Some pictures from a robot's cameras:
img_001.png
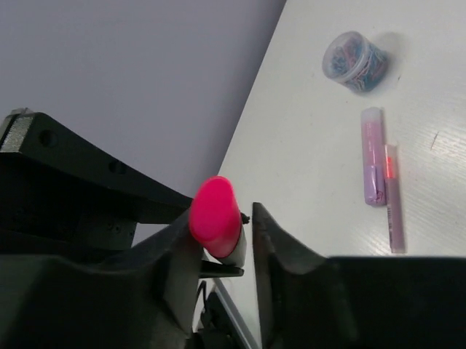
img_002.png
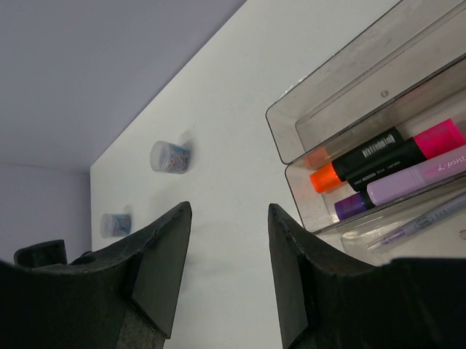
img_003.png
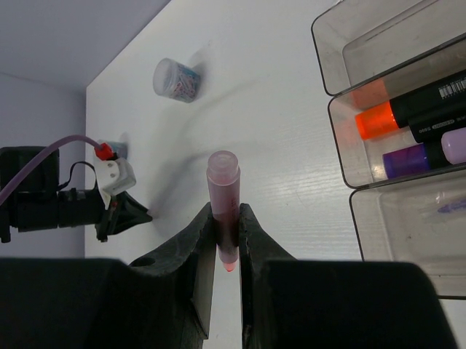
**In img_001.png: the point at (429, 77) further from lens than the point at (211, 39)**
No

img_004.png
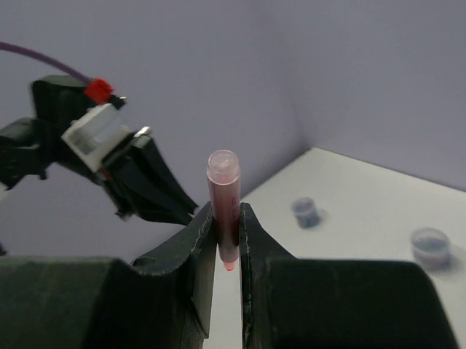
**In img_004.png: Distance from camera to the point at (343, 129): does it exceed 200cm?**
No

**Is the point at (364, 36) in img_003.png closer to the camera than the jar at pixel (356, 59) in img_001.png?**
Yes

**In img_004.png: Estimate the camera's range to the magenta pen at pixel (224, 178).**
10.0cm

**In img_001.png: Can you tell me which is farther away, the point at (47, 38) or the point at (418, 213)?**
The point at (47, 38)

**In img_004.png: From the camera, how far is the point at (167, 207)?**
33.3cm

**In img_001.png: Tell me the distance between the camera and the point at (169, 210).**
15.6cm

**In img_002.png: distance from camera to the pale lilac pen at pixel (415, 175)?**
25.3cm

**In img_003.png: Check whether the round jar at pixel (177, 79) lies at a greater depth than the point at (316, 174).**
Yes

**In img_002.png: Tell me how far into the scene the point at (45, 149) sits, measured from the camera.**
81.8cm

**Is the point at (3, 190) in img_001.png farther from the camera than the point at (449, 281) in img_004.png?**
No

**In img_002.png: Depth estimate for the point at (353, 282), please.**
4.4cm

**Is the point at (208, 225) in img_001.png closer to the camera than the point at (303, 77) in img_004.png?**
Yes

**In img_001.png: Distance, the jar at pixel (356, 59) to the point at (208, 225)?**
31.1cm

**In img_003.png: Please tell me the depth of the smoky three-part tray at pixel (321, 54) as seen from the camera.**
24.9cm

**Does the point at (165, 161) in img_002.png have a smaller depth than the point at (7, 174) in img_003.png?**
No

